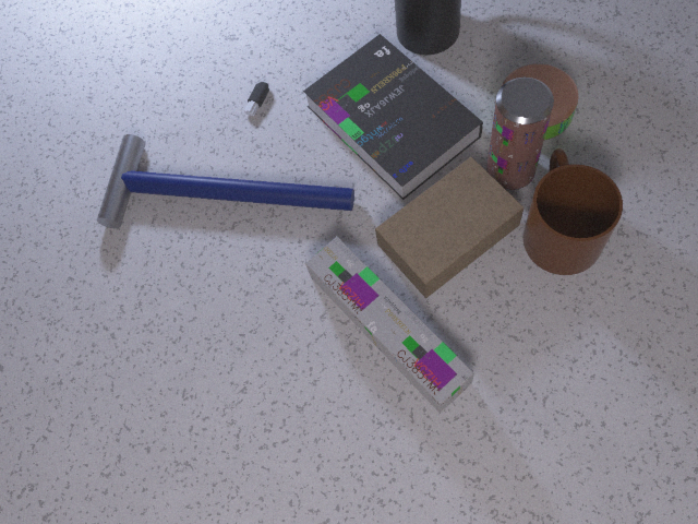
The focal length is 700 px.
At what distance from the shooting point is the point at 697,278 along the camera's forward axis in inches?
27.68

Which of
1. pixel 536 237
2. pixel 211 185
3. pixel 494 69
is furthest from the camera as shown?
pixel 494 69

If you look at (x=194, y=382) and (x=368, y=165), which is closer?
(x=194, y=382)

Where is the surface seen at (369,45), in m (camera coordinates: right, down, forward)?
(0.024, -0.257, 0.826)

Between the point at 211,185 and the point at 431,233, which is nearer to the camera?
the point at 431,233

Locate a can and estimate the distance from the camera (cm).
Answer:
(518,131), 65.8 cm

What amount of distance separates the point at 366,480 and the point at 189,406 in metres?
0.195

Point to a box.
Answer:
(390, 324)

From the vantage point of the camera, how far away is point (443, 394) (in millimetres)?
643

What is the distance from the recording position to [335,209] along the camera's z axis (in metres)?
0.767

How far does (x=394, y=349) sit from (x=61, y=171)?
18.41 inches

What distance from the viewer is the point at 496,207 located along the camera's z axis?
2.334ft

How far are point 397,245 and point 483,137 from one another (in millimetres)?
185

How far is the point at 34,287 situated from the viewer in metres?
0.782

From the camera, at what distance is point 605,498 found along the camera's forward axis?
0.632m

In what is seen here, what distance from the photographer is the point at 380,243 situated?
74.3 centimetres

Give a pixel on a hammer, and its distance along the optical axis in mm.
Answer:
(205,188), 781 mm

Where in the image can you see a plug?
(256, 98)

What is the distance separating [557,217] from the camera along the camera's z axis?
742 mm

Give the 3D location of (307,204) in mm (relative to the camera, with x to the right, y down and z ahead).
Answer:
(-46, -63, 768)

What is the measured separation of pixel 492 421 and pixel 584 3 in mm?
527
